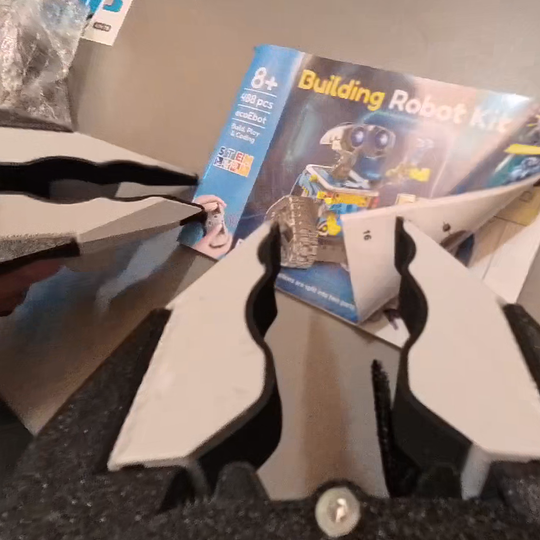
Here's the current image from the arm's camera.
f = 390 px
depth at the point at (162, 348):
87 mm.
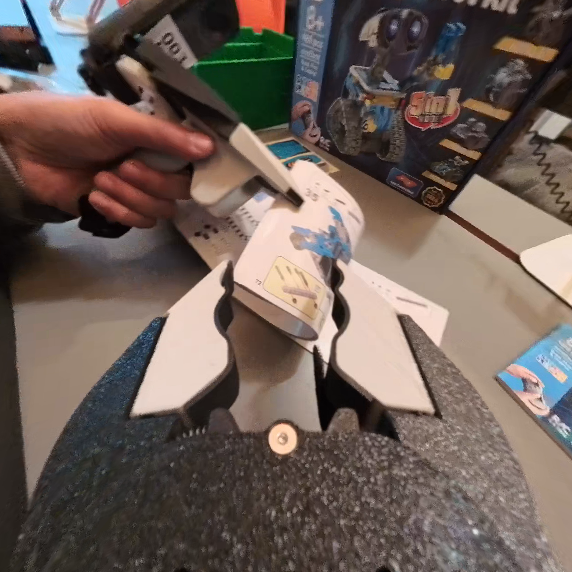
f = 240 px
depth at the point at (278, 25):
553 mm.
